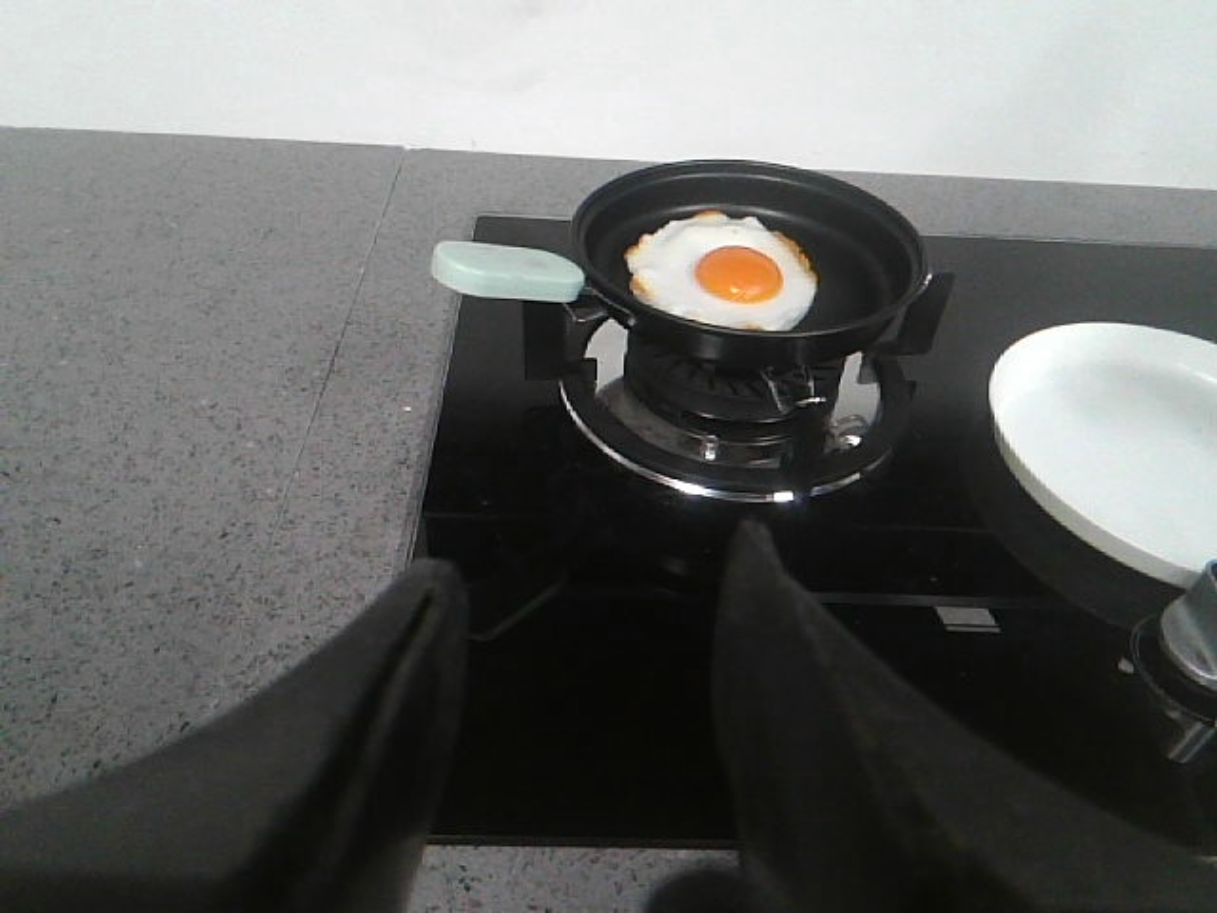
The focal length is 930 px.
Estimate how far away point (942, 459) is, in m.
0.455
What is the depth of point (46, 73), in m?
0.654
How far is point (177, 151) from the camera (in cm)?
66.5
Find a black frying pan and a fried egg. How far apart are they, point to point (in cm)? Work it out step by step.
Black frying pan: at (864, 248), depth ~ 46.2 cm
Fried egg: at (712, 267), depth ~ 43.4 cm
Gap across the image ~ 7.9 cm
Depth gap = 46.2 - 43.4 = 2.8 cm
Total distance = sqrt(gap across the image**2 + depth gap**2) = sqrt(7.9**2 + 2.8**2) = 8.4 cm
